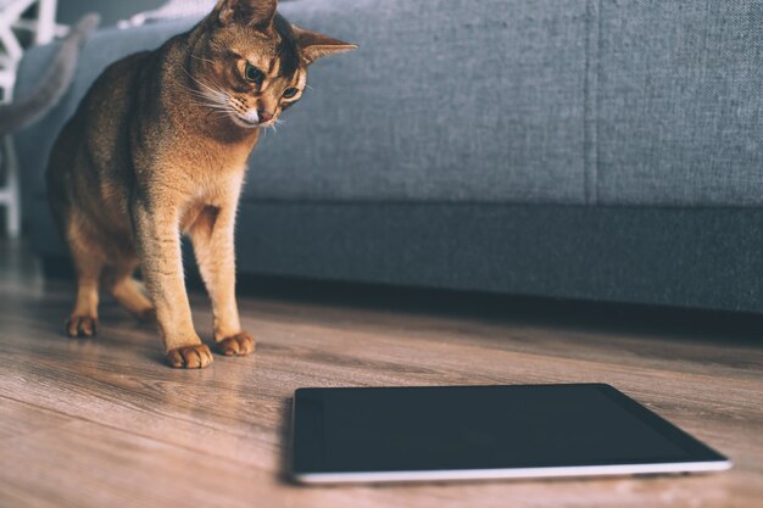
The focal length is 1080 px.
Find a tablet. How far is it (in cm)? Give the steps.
Pixel: (485, 435)
Endpoints: (295, 431), (730, 464)
Apparent size = √((730 - 295)² + (464 - 431)²) = 436 px
Physical size ≈ 23.5 cm
Distance = focal length × physical size / apparent size = 1080 × 23.5 / 436 = 58.2 cm
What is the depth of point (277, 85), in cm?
72.9
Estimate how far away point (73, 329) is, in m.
0.83
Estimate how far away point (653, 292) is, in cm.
82.4
